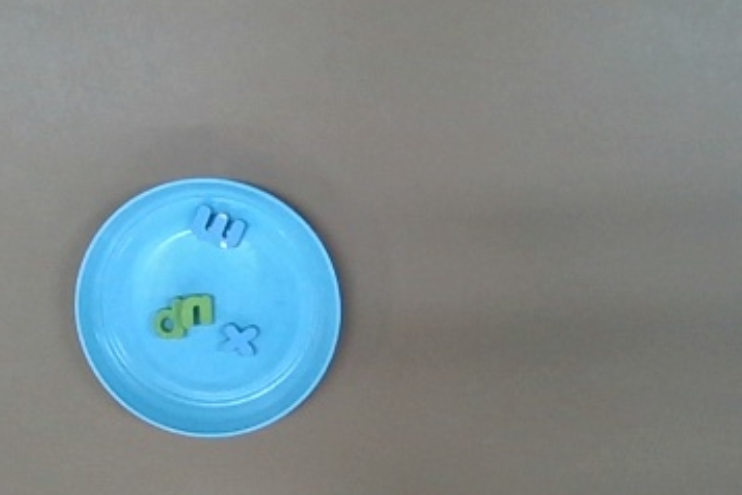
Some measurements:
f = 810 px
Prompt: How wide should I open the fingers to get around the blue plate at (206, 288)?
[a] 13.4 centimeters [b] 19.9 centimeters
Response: [b] 19.9 centimeters

